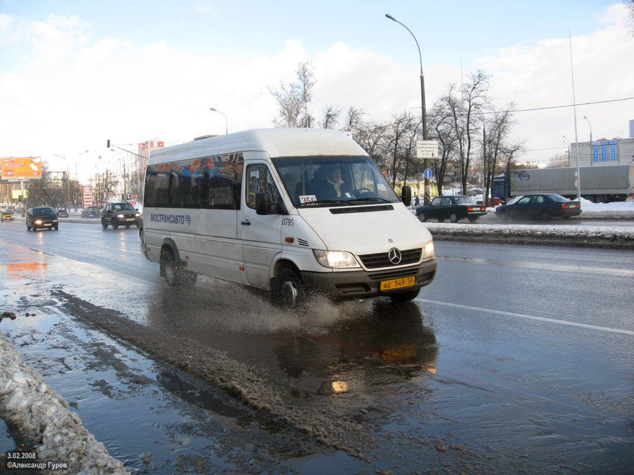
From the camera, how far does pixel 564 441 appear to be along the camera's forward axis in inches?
132

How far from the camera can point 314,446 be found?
3.40 m

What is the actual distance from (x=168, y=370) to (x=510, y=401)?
306cm

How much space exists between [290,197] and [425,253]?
1855mm

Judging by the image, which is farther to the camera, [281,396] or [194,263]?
[194,263]

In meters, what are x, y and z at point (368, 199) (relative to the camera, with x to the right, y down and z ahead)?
(0.68, -0.51, 7.21)

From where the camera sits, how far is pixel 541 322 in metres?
6.30

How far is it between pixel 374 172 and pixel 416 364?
3421 mm

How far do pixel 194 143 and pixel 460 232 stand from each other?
12.5 metres

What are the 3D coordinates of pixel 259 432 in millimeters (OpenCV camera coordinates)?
(-390, 1317, 3641)

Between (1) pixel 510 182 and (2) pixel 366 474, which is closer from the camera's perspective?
(2) pixel 366 474

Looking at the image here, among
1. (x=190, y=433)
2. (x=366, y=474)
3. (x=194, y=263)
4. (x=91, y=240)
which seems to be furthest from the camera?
(x=91, y=240)

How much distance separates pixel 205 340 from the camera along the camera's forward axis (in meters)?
6.20

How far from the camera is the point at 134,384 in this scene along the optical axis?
4.80 meters

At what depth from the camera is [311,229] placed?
20.9 feet

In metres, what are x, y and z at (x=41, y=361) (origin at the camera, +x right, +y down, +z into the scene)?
(-2.86, 1.29, 5.61)

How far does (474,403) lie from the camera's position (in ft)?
13.1

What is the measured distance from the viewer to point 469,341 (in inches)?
224

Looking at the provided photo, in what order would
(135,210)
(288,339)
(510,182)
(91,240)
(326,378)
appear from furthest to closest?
1. (510,182)
2. (135,210)
3. (91,240)
4. (288,339)
5. (326,378)

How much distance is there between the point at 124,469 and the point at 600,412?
3170 millimetres

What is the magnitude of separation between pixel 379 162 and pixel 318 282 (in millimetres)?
43630

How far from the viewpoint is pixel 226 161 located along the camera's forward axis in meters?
8.16

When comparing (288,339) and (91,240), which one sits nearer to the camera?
(288,339)
